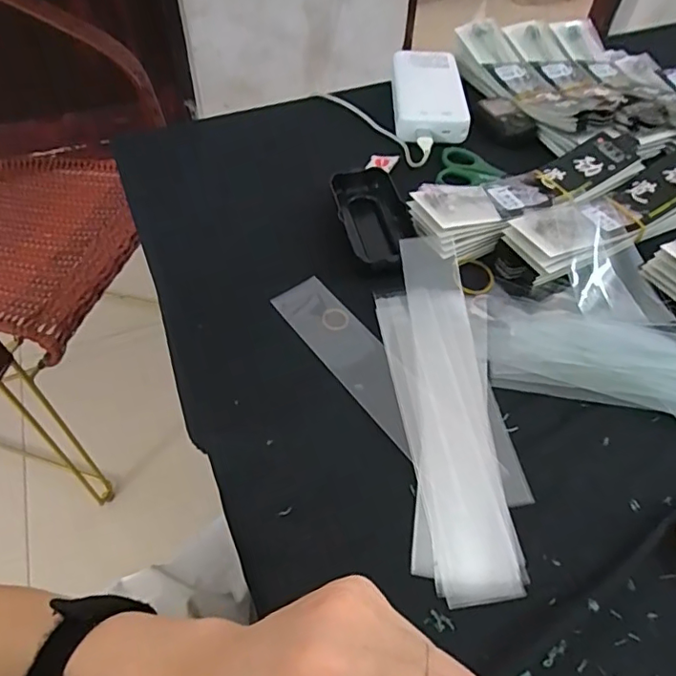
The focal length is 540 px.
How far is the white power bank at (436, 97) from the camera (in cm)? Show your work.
Endpoints: (436, 51), (436, 143)
Real size: about 9.2 cm
Apparent size = 143 - 51 = 92 px
Distance from the camera = focal length * real size / apparent size = 540 * 9.2 / 92 = 54.0 cm
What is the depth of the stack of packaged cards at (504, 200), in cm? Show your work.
Endpoints: (416, 231), (642, 164)
Real size: about 19.6 cm
Apparent size = sqrt((642 - 416)^2 + (231 - 164)^2) = 236 px
Distance from the camera = focal length * real size / apparent size = 540 * 19.6 / 236 = 44.8 cm
